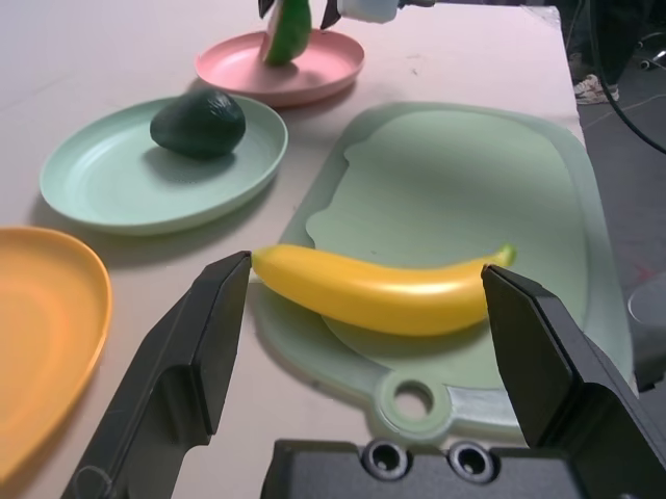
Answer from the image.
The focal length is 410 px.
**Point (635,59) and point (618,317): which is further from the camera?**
point (635,59)

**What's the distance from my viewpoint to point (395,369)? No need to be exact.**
about 205 mm

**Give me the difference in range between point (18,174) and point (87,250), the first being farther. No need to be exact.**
about 109 mm

